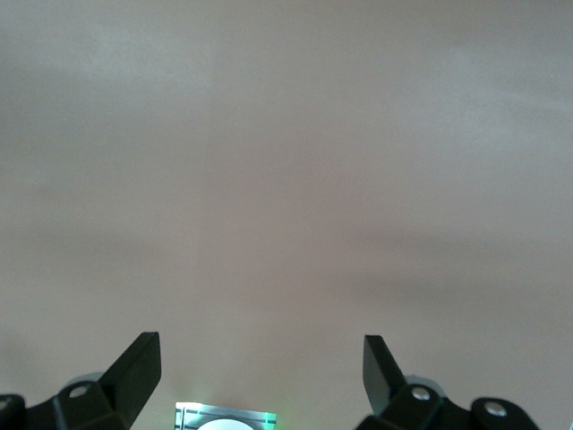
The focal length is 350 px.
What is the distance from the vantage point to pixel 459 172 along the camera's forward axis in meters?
0.56

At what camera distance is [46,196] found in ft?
1.86

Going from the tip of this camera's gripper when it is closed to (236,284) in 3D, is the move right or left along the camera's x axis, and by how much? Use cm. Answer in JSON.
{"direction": "left", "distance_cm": 8.0}

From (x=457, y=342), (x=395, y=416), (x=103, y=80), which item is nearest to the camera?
(x=395, y=416)

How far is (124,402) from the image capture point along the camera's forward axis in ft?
0.38

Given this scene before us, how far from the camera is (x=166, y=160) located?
555 mm

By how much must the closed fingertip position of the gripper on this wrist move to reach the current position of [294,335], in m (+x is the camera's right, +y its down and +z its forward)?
(0.020, 0.156, 0.462)

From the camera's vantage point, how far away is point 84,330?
0.63 m

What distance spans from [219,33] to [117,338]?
55.0 centimetres

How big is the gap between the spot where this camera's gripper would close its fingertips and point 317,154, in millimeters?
423

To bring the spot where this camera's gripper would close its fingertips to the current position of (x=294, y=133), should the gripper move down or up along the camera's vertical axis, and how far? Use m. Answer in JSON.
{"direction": "up", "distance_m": 0.189}

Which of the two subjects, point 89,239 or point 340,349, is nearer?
point 89,239

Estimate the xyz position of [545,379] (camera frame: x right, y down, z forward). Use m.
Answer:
(0.482, 0.306, 0.644)

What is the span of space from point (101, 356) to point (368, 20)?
73.2cm

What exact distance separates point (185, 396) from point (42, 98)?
1.879 ft

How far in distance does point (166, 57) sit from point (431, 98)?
40.9 cm

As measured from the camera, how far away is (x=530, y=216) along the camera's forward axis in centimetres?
57.4

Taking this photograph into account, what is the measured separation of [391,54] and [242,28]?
227 mm

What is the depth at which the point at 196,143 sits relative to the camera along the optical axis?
54.9 centimetres

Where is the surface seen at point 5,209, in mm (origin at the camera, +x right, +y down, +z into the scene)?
(-473, -12, 573)

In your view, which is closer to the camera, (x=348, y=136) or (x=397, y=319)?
(x=348, y=136)

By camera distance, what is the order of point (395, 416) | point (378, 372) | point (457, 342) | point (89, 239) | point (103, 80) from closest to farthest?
point (395, 416) < point (378, 372) < point (103, 80) < point (89, 239) < point (457, 342)

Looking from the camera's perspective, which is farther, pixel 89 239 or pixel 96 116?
pixel 89 239

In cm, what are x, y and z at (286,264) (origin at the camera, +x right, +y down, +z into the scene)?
(-0.3, 8.3, 59.5)

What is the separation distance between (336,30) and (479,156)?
11.77 inches

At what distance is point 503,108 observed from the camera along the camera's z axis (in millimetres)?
535

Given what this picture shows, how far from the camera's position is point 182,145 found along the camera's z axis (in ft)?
1.80
